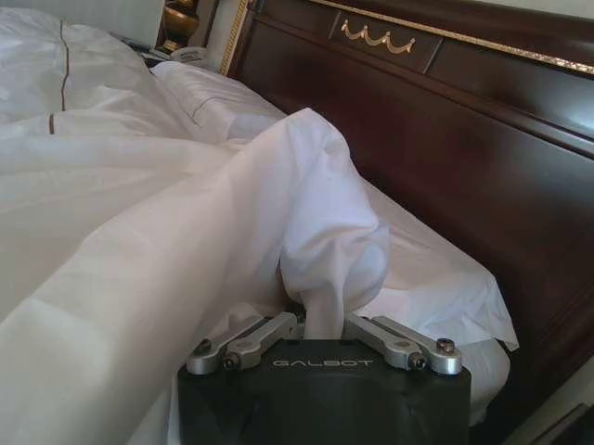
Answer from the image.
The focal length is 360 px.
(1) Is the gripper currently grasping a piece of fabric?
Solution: Yes, it is.
(2) Using depth, how far is pixel (363, 140) from the dark headboard at pixel (445, 121)? A rough figure will do.
Solution: Roughly 29 cm in a straight line.
(3) What is the distance between pixel (522, 422) and pixel (378, 64), measured point to point? A rough figure will do.
Solution: approx 104 cm
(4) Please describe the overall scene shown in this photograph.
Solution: The photograph shows a bed with rumpled white bedding beside dark, polished wood with gold-coloured trim. In the foreground, a black gripper with metallic fingers holds a gathered section of white fabric. A gold-coloured object and part of a telephone-like device are visible in the background at the upper left.
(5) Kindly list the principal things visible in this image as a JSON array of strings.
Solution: ["robot gripper", "white bedding", "dark wooden headboard", "gold-coloured decorative trim", "gold-coloured object in the background"]
